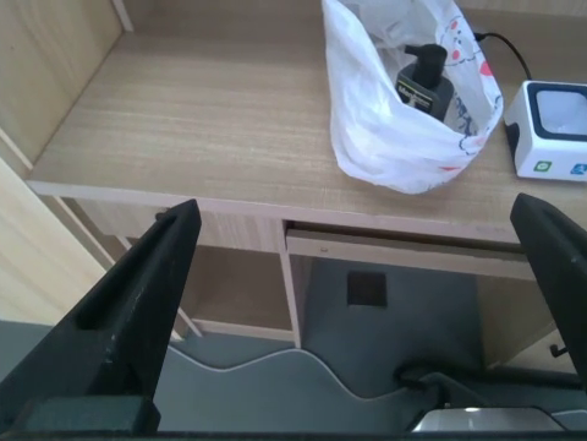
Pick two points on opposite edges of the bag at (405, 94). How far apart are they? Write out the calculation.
True size ≈ 19.1 cm
Edges: (332, 99), (498, 88)
Size in the image = √((498 − 332)² + (99 − 88)²) = 166 px
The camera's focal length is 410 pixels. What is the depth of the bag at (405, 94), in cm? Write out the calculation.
Distance = focal length × true size / size in the image = 410 × 19.1 / 166 = 47.2 cm
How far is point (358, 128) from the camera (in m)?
0.44
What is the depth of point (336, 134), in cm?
50.1
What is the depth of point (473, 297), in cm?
118.0
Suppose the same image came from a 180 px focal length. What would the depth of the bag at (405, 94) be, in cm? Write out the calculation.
Distance = focal length × true size / size in the image = 180 × 19.1 / 166 = 20.7 cm
